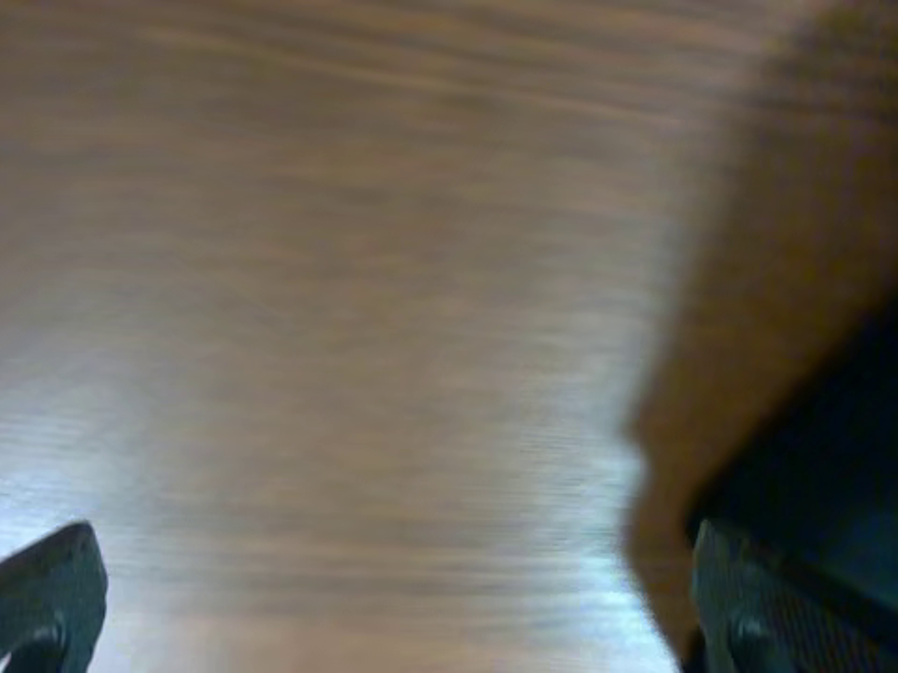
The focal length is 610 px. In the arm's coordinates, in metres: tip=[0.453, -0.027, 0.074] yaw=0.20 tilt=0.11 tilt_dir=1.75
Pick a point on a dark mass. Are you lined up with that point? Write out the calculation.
Dark mass: pixel (869, 449)
Spot straight below the gripper: (399, 359)
Gap right in the image ≈ 0.144 m
Gap up in the image ≈ -0.028 m
Image right, in the arm's axes = (cos(yaw), sin(yaw)) = (cos(0.20), sin(0.20)) = (0.980, 0.199)
Image up, in the arm's axes = (-sin(yaw), cos(yaw)) = (-0.199, 0.980)
Move = gap right × image right + gap up × image up = 0.144 × (0.980, 0.199) + (-0.028) × (-0.199, 0.980) = (0.147, 0.001) m
New position = tip + move = (0.453, -0.027) + (0.147, 0.001) = (0.600, -0.026) m
Length of the move = √(0.147² + 0.001²) = 0.147 m
Lined up (within 0.02 m)? 0.147 ≥ 0.02, so no
